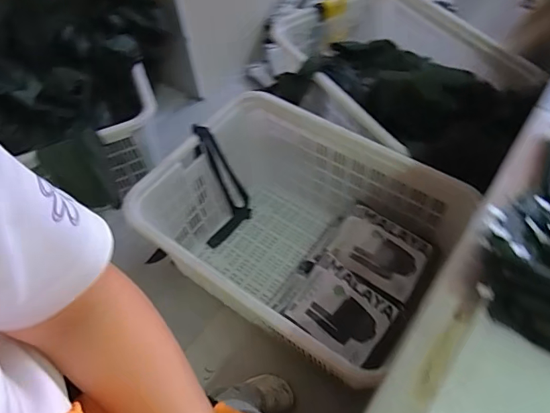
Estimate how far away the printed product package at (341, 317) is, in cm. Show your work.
Edges: (303, 284), (381, 338)
Real span ≈ 25.3 cm
Span in pixels = √((381 - 303)² + (338 - 284)²) = 95 px
Focal length ≈ 430 px
Distance from the camera = focal length × real span / span in pixels = 430 × 25.3 / 95 = 114.5 cm
